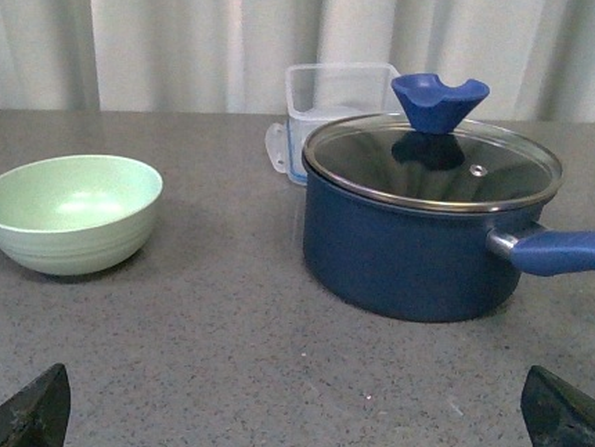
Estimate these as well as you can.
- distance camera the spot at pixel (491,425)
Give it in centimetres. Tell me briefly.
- The camera sees the spot at pixel (491,425) at a depth of 28.9 cm.
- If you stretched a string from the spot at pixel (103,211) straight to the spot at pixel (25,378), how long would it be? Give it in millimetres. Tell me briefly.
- distance from the spot at pixel (103,211) to the spot at pixel (25,378) is roughly 191 mm
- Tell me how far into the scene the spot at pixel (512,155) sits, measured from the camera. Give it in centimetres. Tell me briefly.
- The camera is separated from the spot at pixel (512,155) by 38.2 cm.
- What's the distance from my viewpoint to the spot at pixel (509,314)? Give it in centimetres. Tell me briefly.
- The camera is separated from the spot at pixel (509,314) by 37.8 cm.
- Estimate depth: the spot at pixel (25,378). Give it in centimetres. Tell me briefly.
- The depth of the spot at pixel (25,378) is 29.4 cm.
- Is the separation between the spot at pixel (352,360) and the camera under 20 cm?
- no
